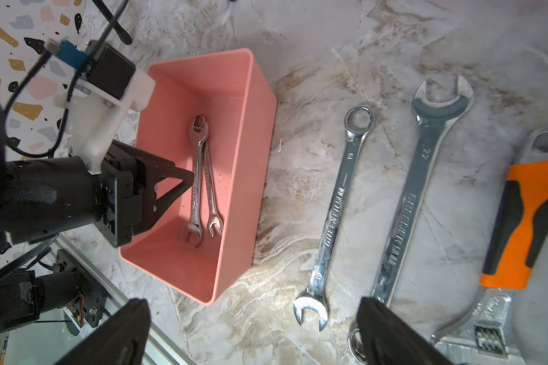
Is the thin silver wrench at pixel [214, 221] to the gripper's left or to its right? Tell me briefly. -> left
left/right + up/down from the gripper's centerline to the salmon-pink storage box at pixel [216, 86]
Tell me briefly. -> 5.3 centimetres left and 6.4 centimetres up, roughly.
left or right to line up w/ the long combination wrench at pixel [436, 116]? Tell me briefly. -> Going by the photo, right.
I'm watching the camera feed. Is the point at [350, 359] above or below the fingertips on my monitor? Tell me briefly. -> In the image, the point at [350, 359] is below the fingertips.
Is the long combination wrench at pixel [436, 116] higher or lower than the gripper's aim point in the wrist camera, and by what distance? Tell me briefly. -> 4.9 centimetres up.
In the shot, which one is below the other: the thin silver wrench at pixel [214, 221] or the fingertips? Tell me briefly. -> In the shot, the fingertips are below the thin silver wrench at pixel [214, 221].
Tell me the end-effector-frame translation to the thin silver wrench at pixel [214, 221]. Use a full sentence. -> It's 5.8 centimetres left, 9.5 centimetres down and 19.1 centimetres forward in the gripper's frame.
